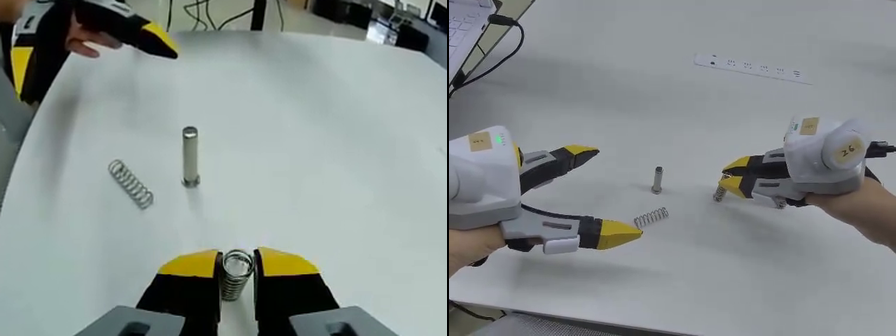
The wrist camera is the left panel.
**Say which is nearer to the lens: pixel 75,37 or pixel 307,128. Format: JSON**
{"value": "pixel 75,37"}

**Next: depth of pixel 192,244 minus depth of the spring at 237,272. Give it in centimetres. Format: JSON**
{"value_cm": 6.5}

**What's the spatial distance between pixel 408,157 and pixel 172,168? Give it in centimetres. Format: JSON**
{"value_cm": 29.1}

